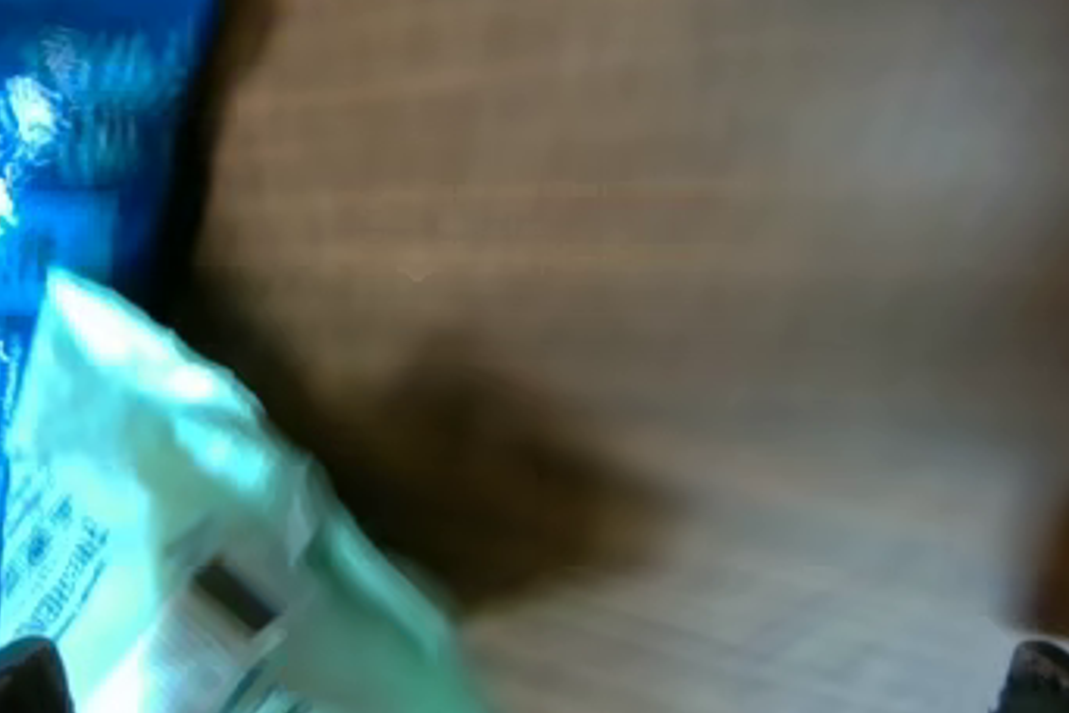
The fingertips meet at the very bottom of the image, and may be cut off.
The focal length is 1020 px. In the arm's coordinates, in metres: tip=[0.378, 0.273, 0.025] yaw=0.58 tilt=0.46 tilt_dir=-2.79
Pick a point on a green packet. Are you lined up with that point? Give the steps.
Green packet: at (276, 702)
Where the gripper would land: (650, 530)
Offset right in the picture ≈ -0.026 m
Offset up in the picture ≈ -0.007 m
Picture right, in the arm's axes = (cos(yaw), sin(yaw)) = (cos(0.58), sin(0.58)) = (0.836, 0.548)
Picture up, in the arm's axes = (-sin(yaw), cos(yaw)) = (-0.548, 0.836)
Move = offset right · picture right + offset up · picture up = -0.026 · (0.836, 0.548) + (-0.007) · (-0.548, 0.836) = (-0.018, -0.020) m
New position = tip + move = (0.378, 0.273) + (-0.018, -0.020) = (0.360, 0.253) m
Distance to move = √((-0.018)² + (-0.020)²) = 0.027 m
Lined up (within 0.02 m)? 0.027 ≥ 0.02, so no
